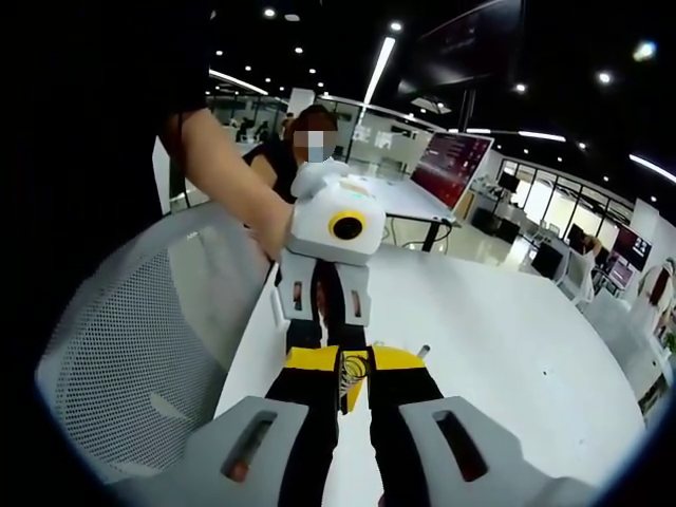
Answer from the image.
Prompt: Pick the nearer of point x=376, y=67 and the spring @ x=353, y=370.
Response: The spring @ x=353, y=370

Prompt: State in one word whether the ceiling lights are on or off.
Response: On

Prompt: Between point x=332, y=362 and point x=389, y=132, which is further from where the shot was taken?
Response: Point x=389, y=132

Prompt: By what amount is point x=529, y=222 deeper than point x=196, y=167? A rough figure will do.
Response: 3982 mm

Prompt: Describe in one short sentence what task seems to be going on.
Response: Someone seems to be using two hand-held grippers to handle a small coiled object over a white table.

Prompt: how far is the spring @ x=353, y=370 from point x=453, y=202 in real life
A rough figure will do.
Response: 501 mm

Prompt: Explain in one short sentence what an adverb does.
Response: An adverb modifies a verb, an adjective or another adverb, often telling how, when or where.

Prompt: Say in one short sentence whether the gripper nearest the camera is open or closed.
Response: The gripper is nearly closed, with its fingertips pinched around a small coiled item.

